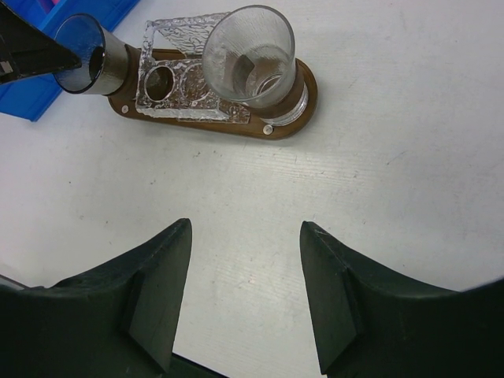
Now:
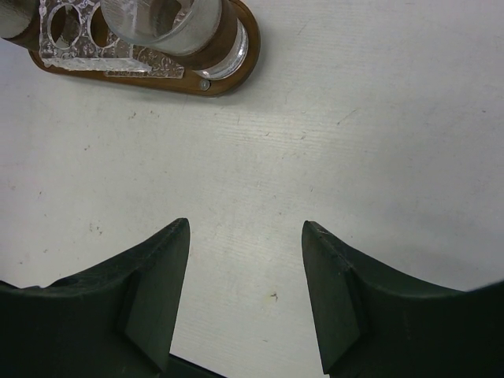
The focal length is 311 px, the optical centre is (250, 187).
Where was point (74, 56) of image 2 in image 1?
[166, 107]
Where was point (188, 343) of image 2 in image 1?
[245, 367]
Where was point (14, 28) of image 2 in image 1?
[112, 87]
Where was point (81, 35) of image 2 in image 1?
[173, 90]
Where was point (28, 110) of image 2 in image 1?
[100, 148]
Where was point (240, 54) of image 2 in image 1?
[302, 105]
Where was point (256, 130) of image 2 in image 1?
[312, 169]
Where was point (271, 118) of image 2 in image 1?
[325, 158]
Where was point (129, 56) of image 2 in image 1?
[216, 108]
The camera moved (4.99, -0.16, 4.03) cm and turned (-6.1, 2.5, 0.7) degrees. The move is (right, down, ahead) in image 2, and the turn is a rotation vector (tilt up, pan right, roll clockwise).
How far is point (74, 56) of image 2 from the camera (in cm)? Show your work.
Match in image 1: (166, 107)
Lens distortion: small
Without the rotation = (166, 107) rotated by (6.1, -2.5, -0.7) degrees = (147, 70)
Shift in x = 147 - 74 = 73 px
Pixels from centre = 147 - 250 = -103 px
Depth = (focal length * move right - pixels from centre * move ahead) / shift = (311 * 4.99 - (-103) * 4.03) / 73 = (1551.89 - (-415.09)) / 73 = 1966.98 / 73 = 26.9 cm
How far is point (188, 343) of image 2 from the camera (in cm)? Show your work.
Match in image 1: (245, 367)
Lens distortion: small
Without the rotation = (245, 367) rotated by (6.1, -2.5, -0.7) degrees = (234, 326)
Shift in x = 234 - 188 = 46 px
Pixels from centre = 234 - 250 = -16 px
Depth = (focal length * move right - pixels from centre * move ahead) / shift = (311 * 4.99 - (-16) * 4.03) / 46 = (1551.89 - (-64.48)) / 46 = 1616.37 / 46 = 35.1 cm
